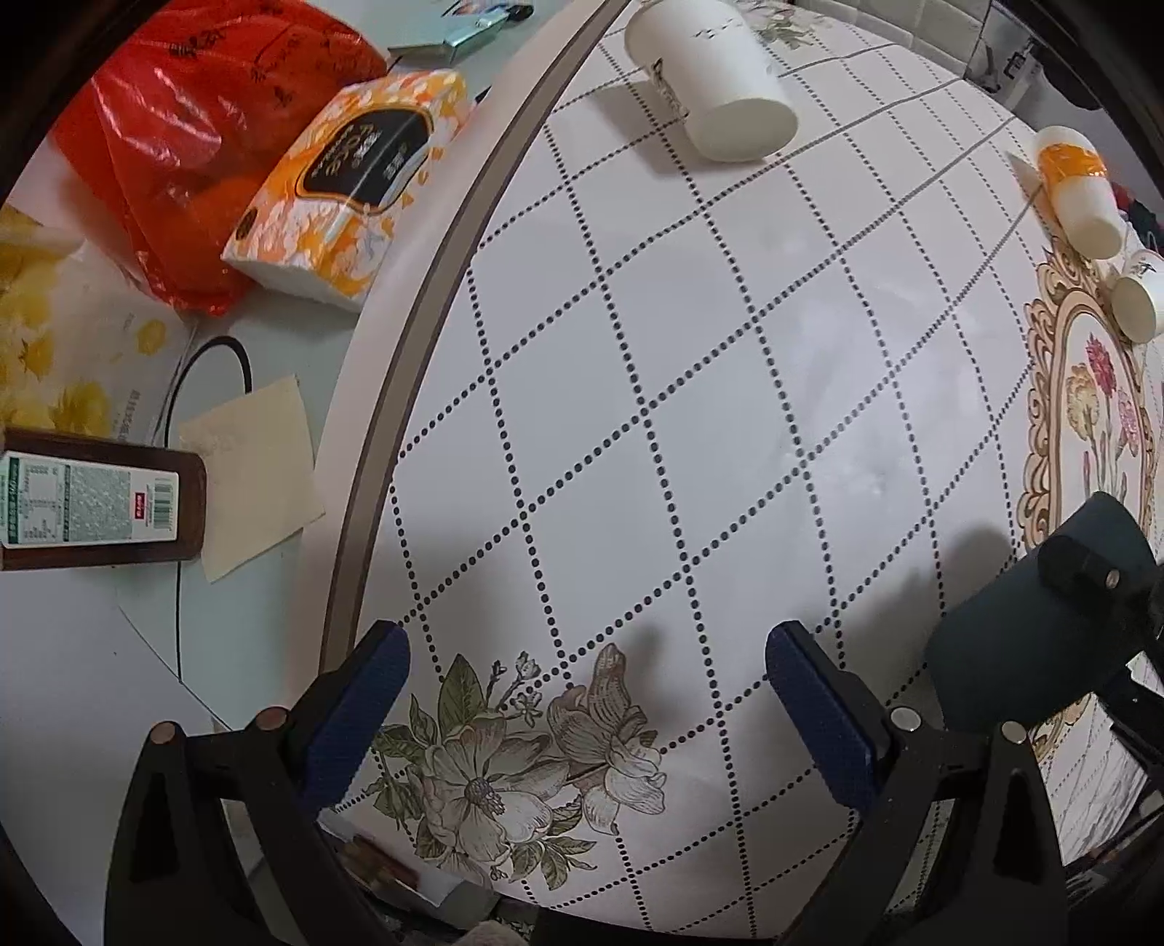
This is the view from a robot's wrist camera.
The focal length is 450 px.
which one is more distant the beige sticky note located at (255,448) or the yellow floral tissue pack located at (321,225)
the beige sticky note
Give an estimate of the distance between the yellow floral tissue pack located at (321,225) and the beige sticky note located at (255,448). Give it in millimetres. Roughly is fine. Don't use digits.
one hundred twenty-nine millimetres
